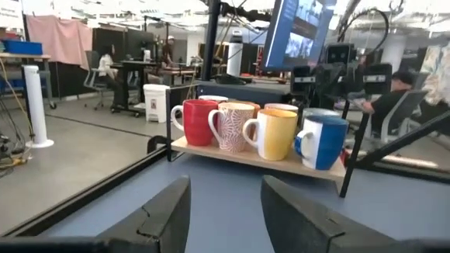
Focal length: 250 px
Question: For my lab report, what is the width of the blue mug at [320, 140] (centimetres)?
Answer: roughly 9.7 cm

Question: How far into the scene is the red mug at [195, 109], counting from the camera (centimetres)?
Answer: 58.5 cm.

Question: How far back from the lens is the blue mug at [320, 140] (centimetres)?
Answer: Maybe 49.5 cm.

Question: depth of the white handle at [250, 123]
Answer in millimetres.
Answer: The depth is 553 mm.

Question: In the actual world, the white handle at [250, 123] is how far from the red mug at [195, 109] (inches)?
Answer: About 5.1 in, straight-line.

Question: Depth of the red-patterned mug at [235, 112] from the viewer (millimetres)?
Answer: I'd estimate 560 mm.

